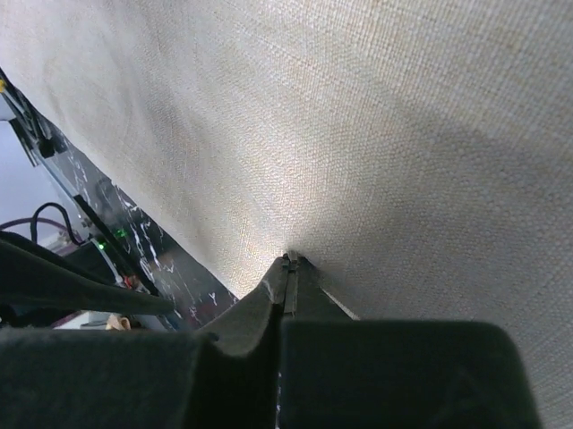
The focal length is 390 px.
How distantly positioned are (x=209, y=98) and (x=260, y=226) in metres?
0.052

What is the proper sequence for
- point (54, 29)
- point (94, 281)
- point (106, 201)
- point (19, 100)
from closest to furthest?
1. point (94, 281)
2. point (54, 29)
3. point (106, 201)
4. point (19, 100)

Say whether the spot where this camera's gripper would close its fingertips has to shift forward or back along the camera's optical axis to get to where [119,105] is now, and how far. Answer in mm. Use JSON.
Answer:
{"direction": "forward", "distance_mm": 67}

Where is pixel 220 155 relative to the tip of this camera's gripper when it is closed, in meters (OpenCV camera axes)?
(-0.027, -0.042, 0.004)

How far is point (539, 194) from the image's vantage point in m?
0.067

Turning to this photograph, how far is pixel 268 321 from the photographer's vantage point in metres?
0.083

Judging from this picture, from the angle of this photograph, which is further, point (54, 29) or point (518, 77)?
point (54, 29)

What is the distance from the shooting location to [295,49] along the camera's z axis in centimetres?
9.7

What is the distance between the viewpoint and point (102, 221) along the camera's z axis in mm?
482

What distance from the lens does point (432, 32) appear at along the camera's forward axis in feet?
0.227

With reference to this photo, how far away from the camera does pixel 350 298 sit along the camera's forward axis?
0.433 ft

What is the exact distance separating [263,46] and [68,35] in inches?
6.84

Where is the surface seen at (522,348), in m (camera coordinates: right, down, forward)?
(0.055, 0.031, 0.086)

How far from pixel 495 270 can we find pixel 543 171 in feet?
0.085

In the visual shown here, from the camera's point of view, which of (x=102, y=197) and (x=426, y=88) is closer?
(x=426, y=88)

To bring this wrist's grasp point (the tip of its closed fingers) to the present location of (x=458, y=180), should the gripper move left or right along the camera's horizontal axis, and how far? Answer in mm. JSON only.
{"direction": "right", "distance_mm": 34}

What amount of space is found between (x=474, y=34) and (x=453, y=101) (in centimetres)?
1.2

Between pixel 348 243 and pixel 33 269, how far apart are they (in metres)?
0.099

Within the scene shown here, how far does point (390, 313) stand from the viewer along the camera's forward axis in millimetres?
119

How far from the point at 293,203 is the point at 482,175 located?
67mm

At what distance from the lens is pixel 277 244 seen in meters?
0.154

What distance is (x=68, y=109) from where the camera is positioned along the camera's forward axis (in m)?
0.307

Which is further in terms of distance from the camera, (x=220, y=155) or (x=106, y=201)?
(x=106, y=201)

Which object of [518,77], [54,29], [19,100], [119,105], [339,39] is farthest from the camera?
[19,100]

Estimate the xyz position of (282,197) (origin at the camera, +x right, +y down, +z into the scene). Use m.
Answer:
(-0.001, -0.006, 0.134)

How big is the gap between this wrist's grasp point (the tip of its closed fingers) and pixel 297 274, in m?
0.031

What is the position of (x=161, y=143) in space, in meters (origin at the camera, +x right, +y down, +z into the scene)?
(-0.061, -0.035, 0.196)
